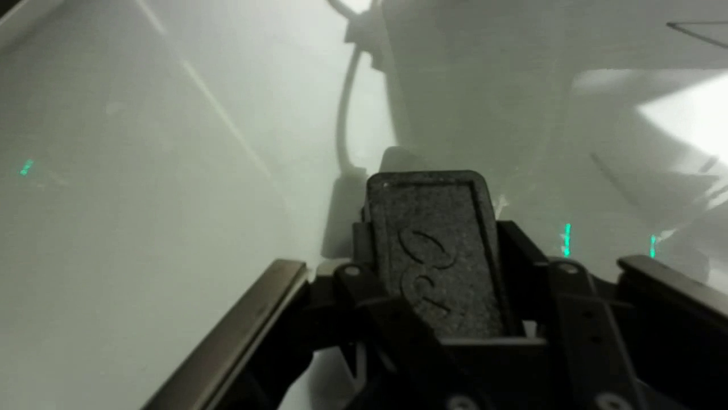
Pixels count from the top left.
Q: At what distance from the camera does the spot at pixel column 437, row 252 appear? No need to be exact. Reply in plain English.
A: The spot at pixel column 437, row 252 appears at a camera distance of 6 in.
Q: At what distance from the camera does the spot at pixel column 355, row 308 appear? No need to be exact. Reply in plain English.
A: The spot at pixel column 355, row 308 appears at a camera distance of 4 in.
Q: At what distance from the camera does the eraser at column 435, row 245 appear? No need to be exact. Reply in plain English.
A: The eraser at column 435, row 245 appears at a camera distance of 6 in.
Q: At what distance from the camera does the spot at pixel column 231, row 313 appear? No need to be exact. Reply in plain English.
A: The spot at pixel column 231, row 313 appears at a camera distance of 4 in.
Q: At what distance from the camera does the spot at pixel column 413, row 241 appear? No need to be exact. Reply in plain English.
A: The spot at pixel column 413, row 241 appears at a camera distance of 6 in.
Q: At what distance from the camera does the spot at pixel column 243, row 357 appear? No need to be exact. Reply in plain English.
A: The spot at pixel column 243, row 357 appears at a camera distance of 3 in.
